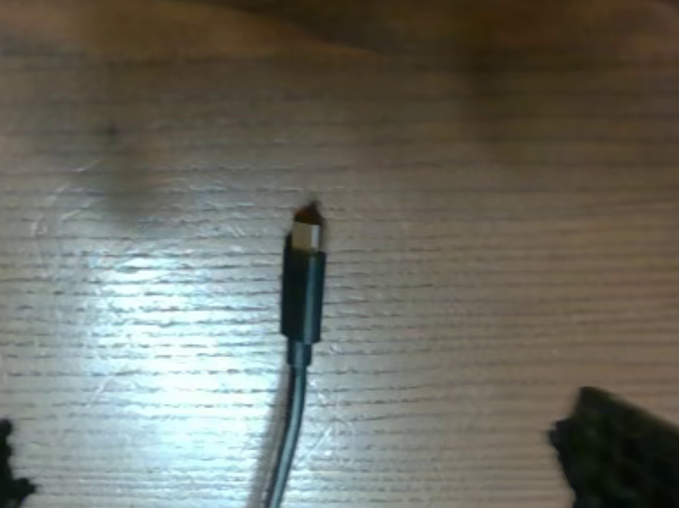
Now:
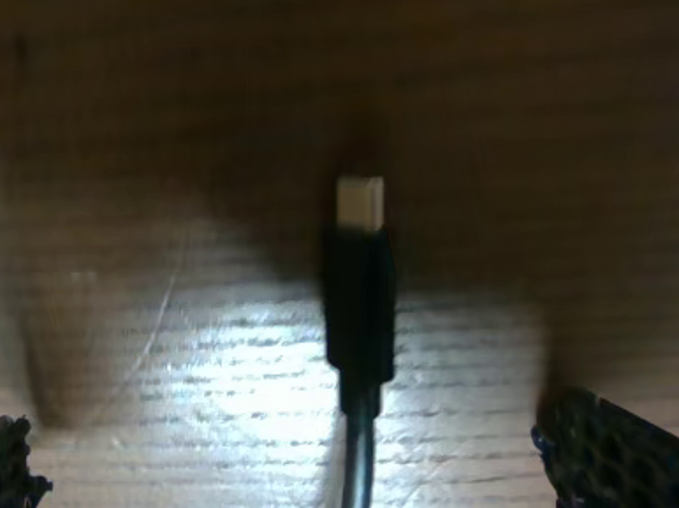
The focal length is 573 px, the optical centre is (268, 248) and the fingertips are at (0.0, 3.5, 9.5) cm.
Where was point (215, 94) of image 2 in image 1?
[229, 169]
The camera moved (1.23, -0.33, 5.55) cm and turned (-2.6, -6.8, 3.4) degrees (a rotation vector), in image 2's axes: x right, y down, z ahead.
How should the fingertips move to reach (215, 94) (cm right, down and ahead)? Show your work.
Same point in image 1: (229, 169)
Lens distortion: small
Corrected for the turn = (229, 169) rotated by (2.6, 6.8, -3.4) degrees = (292, 143)
Parallax in x = 292 - 215 = 77 px
Pixels from centre = 292 - 268 = 24 px
Depth = (focal length * move right - pixels from centre * move ahead) / parallax = (573 * 1.23 - 24 * 5.55) / 77 = (704.79 - 133.2) / 77 = 571.59 / 77 = 7.4 cm
Right of the camera = (x - centre x) * depth / focal length = (215 - 268) * 7.4 / 573 = -0.7 cm
Down from the camera = (y - centre y) * depth / focal length = (94 - 248) * 7.4 / 573 = -2.0 cm
Offset = (right, down, depth) - fingertips = (-0.7, -2.0, 7.4) - (0.0, 3.5, 9.5) = (-0.7, -5.5, -2.1) cm
Would closing now pinch that exact spot? no
